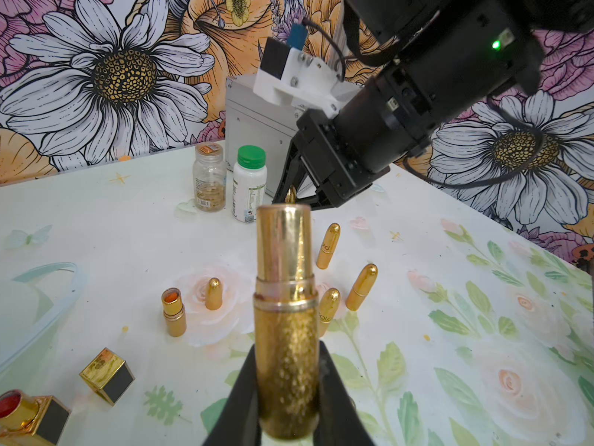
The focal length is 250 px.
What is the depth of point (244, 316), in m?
0.30
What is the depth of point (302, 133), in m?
0.20
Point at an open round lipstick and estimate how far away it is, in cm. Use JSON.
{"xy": [173, 312], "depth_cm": 24.2}
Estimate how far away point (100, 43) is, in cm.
39.4
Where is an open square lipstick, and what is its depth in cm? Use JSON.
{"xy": [29, 414], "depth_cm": 17.1}
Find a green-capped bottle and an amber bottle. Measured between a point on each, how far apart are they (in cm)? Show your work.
Green-capped bottle: pixel (248, 185), depth ≈ 36.5 cm
Amber bottle: pixel (209, 181), depth ≈ 38.1 cm
Difference in the image plane ≈ 6.2 cm
Depth difference = 38.1 - 36.5 = 1.6 cm
Straight-line distance = √(difference in the image plane² + depth difference²) = √(6.2² + 1.6²) = 6.4 cm
